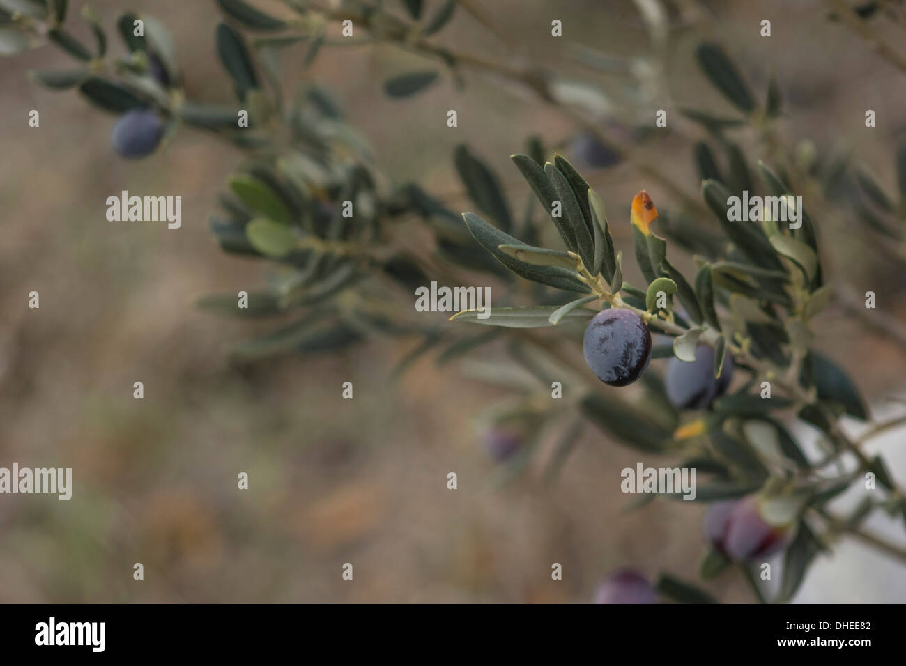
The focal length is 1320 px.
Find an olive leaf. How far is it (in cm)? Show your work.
Position in the image: (520, 316)
Opposite edges: (451, 318), (592, 313)
Span in the image = sqrt((592 - 451)**2 + (318 - 313)**2) = 141 px
Physical span ~ 4.6 cm
Depth = focal length * physical span / span in the image = 1320 * 4.6 / 141 = 43.1 cm
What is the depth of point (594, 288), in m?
0.438
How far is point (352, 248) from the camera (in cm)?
60.7
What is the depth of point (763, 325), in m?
0.508
